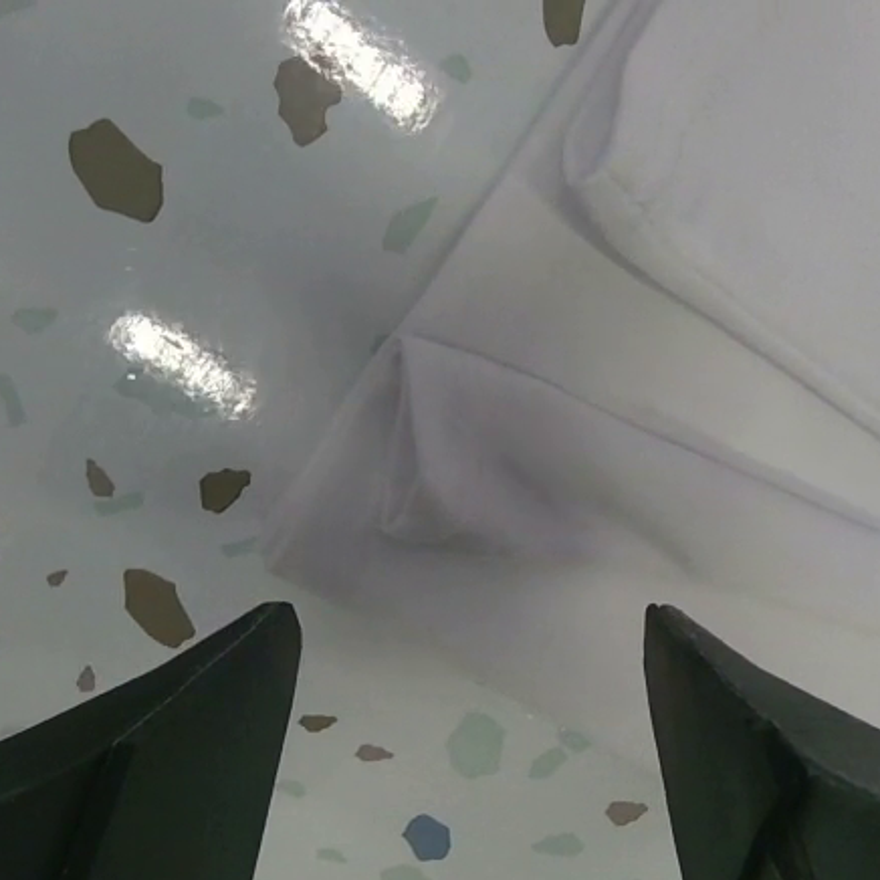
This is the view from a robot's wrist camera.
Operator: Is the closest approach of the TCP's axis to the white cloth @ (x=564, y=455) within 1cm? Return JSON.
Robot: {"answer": false}
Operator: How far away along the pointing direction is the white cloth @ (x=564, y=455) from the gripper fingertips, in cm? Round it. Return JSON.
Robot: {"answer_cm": 4}
